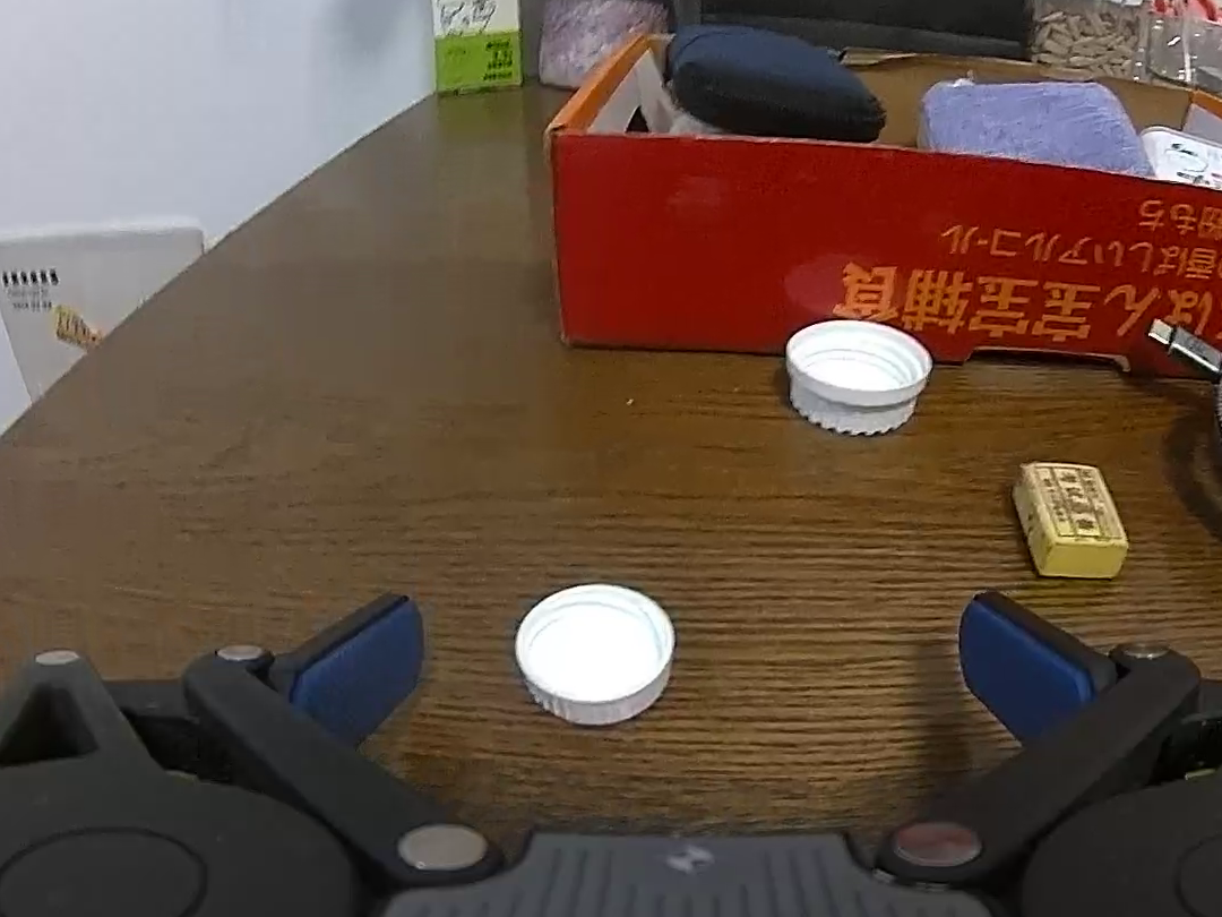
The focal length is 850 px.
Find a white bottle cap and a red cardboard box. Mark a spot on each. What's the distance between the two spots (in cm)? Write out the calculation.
White bottle cap: at (596, 652), depth ~ 15.9 cm
Red cardboard box: at (926, 246), depth ~ 24.9 cm
Offset in the image plane ~ 13.1 cm
Depth offset = 24.9 - 15.9 = 9.0 cm
Distance = sqrt(offset in the image plane**2 + depth offset**2) = sqrt(13.1**2 + 9.0**2) = 15.9 cm
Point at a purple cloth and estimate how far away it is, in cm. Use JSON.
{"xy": [1033, 121], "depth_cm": 36.6}
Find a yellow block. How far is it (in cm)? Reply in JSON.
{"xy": [1069, 522], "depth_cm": 18.8}
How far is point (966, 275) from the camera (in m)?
0.25
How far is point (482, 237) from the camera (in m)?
0.38
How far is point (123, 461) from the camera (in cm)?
22.4
